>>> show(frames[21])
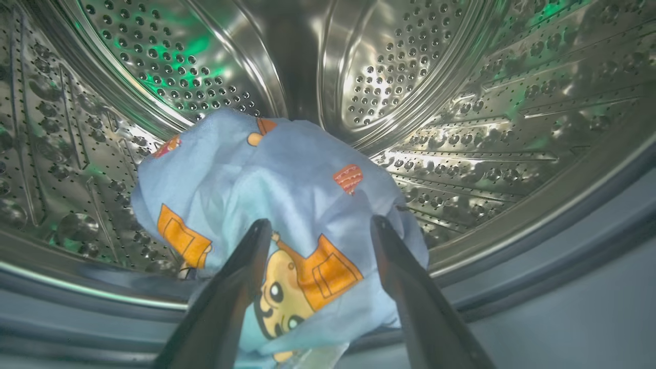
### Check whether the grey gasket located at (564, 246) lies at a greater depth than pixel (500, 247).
No

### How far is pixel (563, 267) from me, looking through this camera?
Approx. 102 millimeters

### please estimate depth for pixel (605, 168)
Approx. 102 millimeters

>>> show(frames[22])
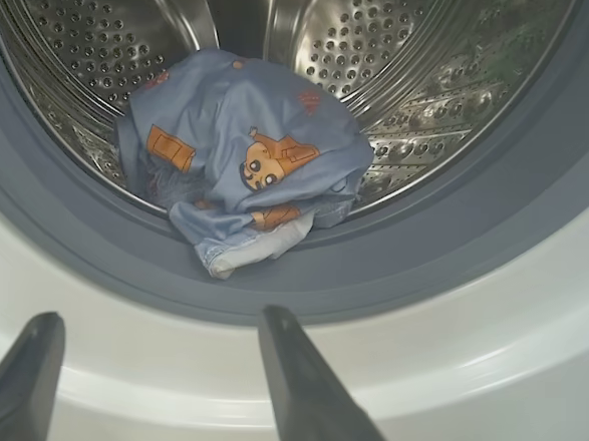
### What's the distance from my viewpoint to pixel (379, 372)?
Approx. 316 millimeters

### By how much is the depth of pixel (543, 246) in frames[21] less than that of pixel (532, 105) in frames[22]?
169 millimeters

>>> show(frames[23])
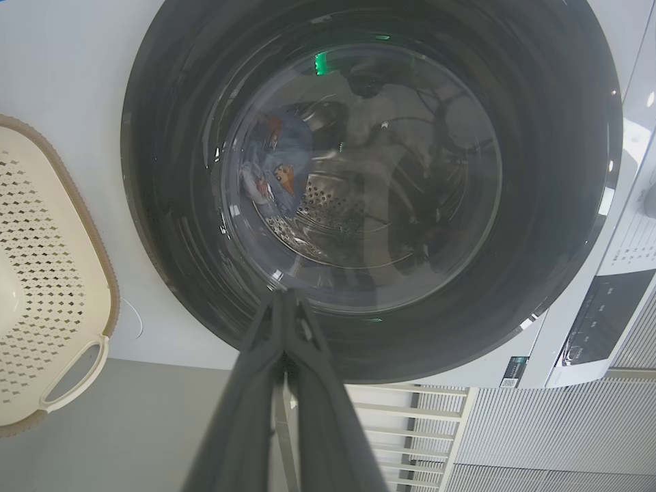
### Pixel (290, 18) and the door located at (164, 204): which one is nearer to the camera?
Pixel (290, 18)

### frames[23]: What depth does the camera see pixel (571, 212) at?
Approx. 291 millimeters

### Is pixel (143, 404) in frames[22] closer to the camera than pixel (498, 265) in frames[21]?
No

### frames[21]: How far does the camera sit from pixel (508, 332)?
Approx. 108 millimeters

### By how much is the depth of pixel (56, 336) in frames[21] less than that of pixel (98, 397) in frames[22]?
163 millimeters

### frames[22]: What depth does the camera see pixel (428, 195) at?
Approx. 307 millimeters

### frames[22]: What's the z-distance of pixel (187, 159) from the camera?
Approx. 299 millimeters

